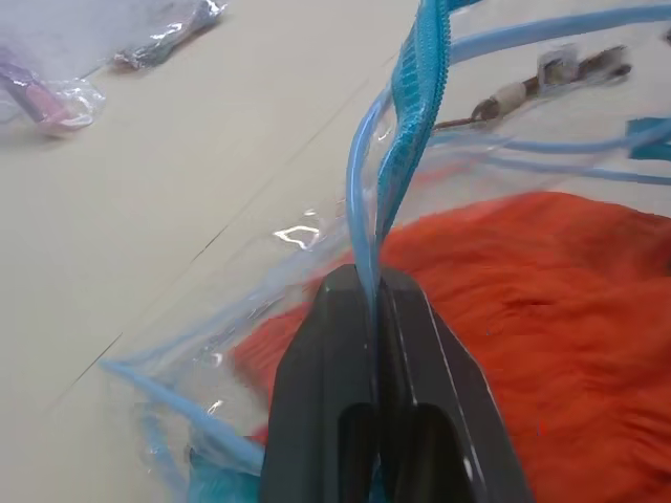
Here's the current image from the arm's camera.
Query: Say whether the spot at column 59, row 104 sits closer to the lens than the spot at column 385, row 471 does. Answer yes or no.
Result: no
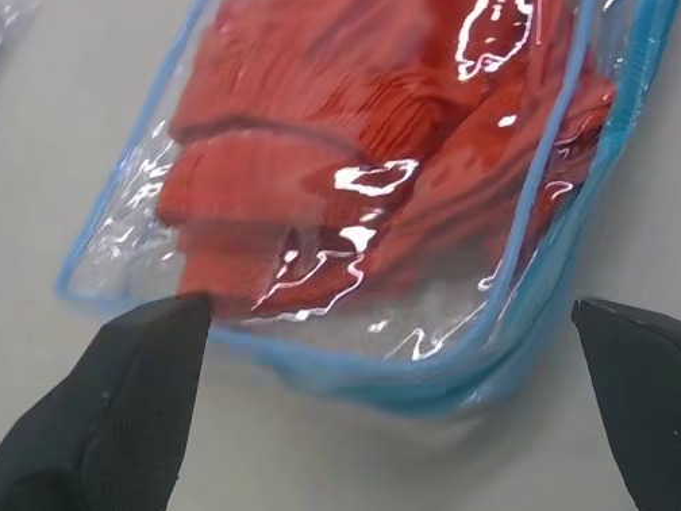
Query: Say whether the spot at column 653, row 395 sits closer to the lens than the spot at column 573, row 317 does. Answer yes or no.
Result: yes
